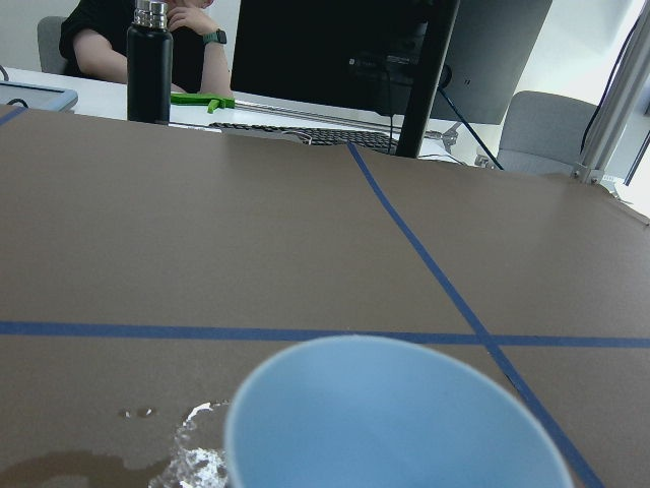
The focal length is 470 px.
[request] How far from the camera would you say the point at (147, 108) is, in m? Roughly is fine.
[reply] The point at (147, 108) sits about 0.78 m away.
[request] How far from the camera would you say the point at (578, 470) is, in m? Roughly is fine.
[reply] The point at (578, 470) sits about 0.22 m away.
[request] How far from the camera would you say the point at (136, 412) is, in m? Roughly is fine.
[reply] The point at (136, 412) sits about 0.20 m away.
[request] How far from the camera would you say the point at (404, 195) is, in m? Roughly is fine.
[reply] The point at (404, 195) sits about 0.52 m away.
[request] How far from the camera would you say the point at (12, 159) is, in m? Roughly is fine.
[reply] The point at (12, 159) sits about 0.41 m away.
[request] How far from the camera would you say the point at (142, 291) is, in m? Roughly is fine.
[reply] The point at (142, 291) sits about 0.28 m away.
